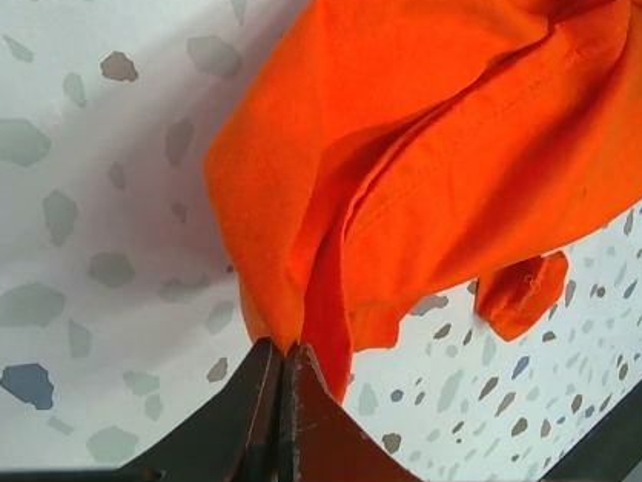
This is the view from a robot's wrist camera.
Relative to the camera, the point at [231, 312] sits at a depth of 23.0 centimeters.
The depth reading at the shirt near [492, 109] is 23.2 centimeters.
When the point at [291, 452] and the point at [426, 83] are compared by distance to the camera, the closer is the point at [291, 452].
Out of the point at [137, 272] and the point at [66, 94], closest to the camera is the point at [66, 94].
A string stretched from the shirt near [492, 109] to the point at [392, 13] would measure 6.0 centimeters.
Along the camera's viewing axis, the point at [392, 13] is 19.8 centimeters out.
